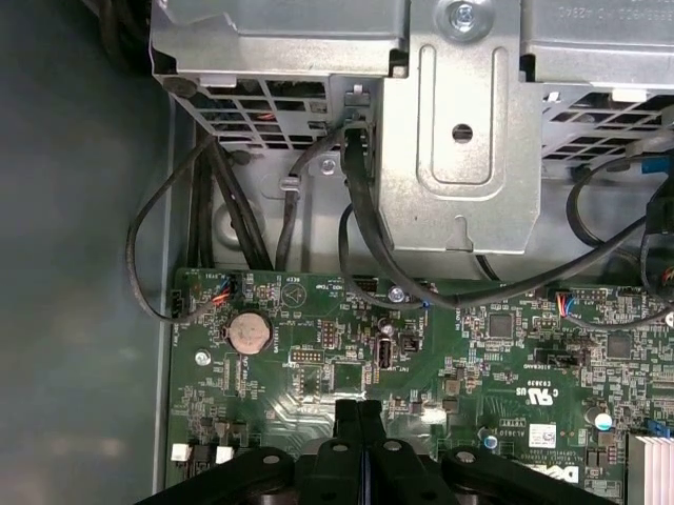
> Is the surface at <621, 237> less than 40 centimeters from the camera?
Yes
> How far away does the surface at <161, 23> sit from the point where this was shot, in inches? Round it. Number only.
5
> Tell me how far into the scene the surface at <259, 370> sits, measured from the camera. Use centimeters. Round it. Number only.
21
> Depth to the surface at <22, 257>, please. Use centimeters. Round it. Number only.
11
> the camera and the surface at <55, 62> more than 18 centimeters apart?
No
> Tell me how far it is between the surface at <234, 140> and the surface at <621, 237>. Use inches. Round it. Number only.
7
